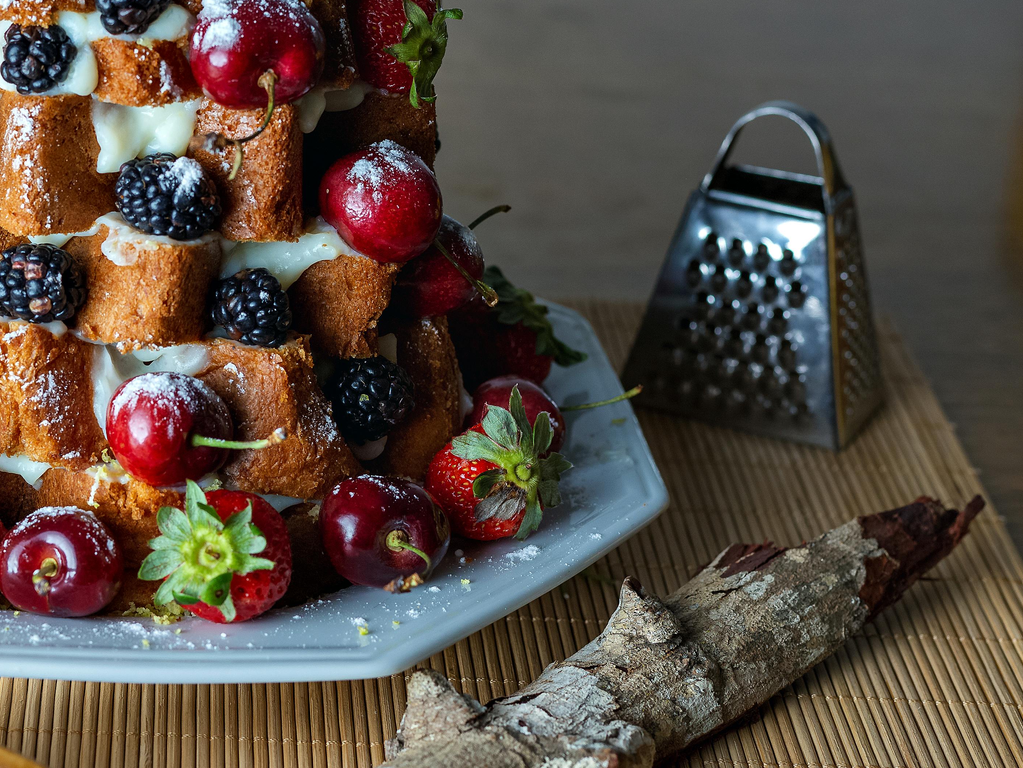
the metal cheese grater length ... 87 mm
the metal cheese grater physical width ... 58 mm
